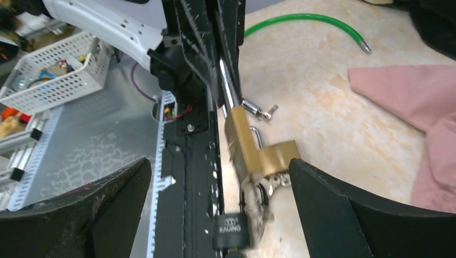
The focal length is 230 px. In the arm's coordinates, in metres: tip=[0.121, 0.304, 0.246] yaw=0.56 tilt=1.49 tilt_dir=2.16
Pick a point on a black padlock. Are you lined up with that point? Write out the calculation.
Black padlock: pixel (232, 234)
Where the gripper would land if lowered vertically: (270, 235)
Error right in the image ≈ -0.051 m
Error up in the image ≈ -0.001 m
Image right, in the arm's axes = (cos(yaw), sin(yaw)) = (cos(0.56), sin(0.56)) = (0.847, 0.531)
Image up, in the arm's axes = (-sin(yaw), cos(yaw)) = (-0.531, 0.847)
Move = error right × image right + error up × image up = -0.051 × (0.847, 0.531) + (-0.001) × (-0.531, 0.847) = (-0.043, -0.028) m
Target = tip + move = (0.121, 0.304) + (-0.043, -0.028) = (0.078, 0.276) m
Length of the move = √((-0.043)² + (-0.028)²) = 0.051 m
Lined up (within 0.02 m)? 0.051 ≥ 0.02, so no
